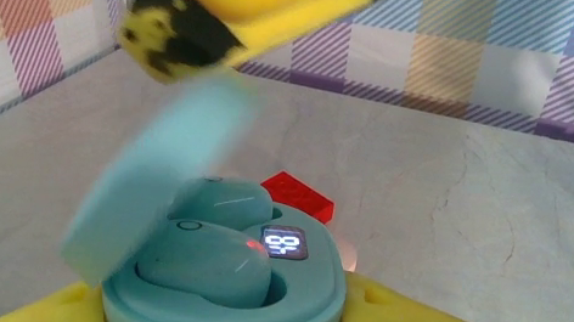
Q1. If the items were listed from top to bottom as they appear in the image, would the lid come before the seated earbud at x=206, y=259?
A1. Yes

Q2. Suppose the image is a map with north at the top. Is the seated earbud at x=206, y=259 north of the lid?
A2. No

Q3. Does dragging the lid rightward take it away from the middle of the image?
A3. No

